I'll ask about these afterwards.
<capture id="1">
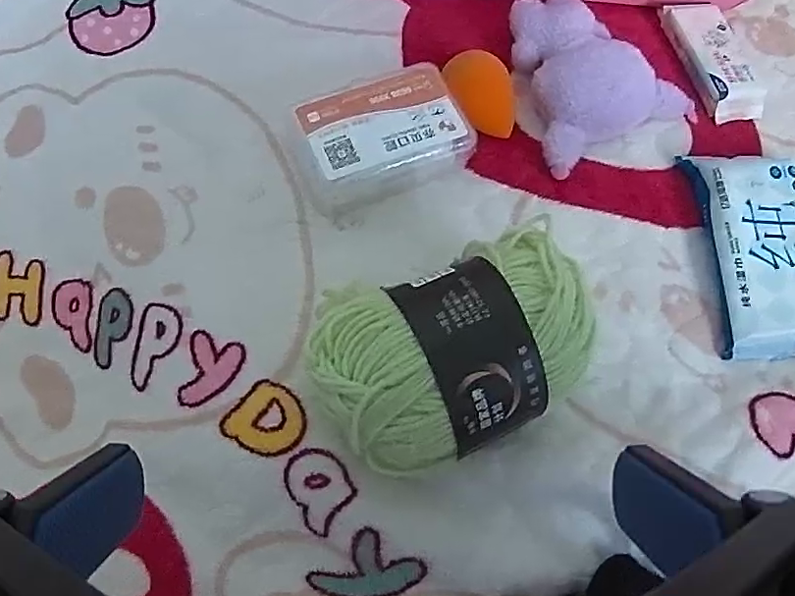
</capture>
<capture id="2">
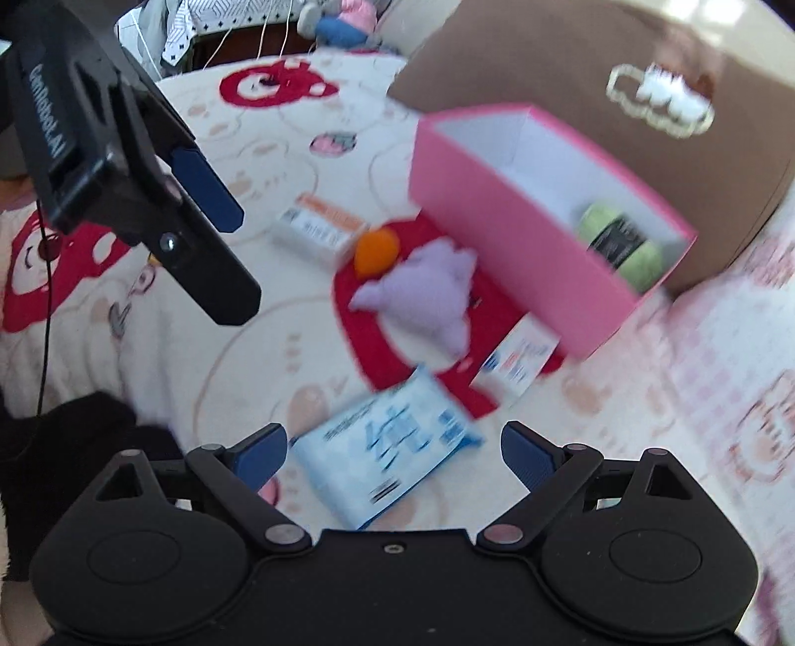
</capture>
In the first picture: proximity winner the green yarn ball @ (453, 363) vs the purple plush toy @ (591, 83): The green yarn ball
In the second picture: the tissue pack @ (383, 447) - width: 3 inches
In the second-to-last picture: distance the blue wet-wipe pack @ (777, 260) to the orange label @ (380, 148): 9 inches
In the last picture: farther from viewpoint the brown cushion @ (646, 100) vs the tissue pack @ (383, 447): The brown cushion
